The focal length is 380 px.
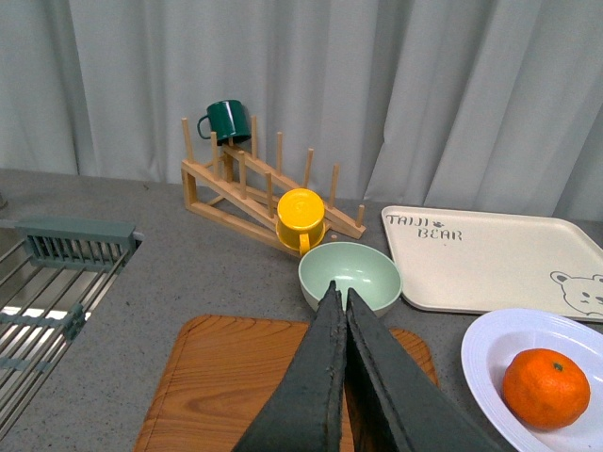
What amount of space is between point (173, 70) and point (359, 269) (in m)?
0.490

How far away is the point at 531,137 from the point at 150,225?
0.715m

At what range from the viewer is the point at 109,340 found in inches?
17.88

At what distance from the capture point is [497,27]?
1.921ft

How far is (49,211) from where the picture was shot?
0.692 m

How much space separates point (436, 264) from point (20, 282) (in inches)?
27.25

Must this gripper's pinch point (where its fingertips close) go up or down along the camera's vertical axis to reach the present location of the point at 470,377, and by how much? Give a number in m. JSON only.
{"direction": "down", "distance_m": 0.139}

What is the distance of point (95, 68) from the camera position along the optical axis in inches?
26.52

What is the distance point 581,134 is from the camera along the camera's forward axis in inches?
26.87

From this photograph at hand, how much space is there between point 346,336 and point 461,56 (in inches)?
27.49

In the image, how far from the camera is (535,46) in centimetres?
61.3

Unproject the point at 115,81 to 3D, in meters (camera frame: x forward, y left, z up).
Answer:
(0.691, 0.344, 0.278)

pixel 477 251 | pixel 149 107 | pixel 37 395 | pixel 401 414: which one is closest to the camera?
pixel 401 414

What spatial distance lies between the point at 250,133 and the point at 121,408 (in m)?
0.501

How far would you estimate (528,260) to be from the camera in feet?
2.130

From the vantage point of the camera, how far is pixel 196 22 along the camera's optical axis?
636 millimetres

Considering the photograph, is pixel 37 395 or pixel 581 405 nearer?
pixel 581 405

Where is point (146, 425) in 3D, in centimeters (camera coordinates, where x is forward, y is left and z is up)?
(36.0, 14.9, -18.7)

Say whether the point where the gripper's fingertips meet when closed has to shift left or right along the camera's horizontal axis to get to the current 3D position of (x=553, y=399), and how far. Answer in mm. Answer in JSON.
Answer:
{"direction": "right", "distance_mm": 232}

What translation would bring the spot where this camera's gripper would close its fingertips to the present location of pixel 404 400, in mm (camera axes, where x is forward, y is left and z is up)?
(-39, -7, -10)

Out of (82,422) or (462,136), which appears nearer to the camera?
(82,422)

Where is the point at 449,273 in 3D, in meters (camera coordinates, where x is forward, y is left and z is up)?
(0.601, -0.239, -0.067)

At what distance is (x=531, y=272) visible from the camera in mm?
618

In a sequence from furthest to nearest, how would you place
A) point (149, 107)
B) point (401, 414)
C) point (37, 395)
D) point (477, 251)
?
point (149, 107) → point (477, 251) → point (37, 395) → point (401, 414)

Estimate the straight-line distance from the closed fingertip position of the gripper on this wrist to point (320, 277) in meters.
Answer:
0.439

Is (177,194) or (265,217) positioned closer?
(265,217)

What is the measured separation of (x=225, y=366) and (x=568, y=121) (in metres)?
0.702
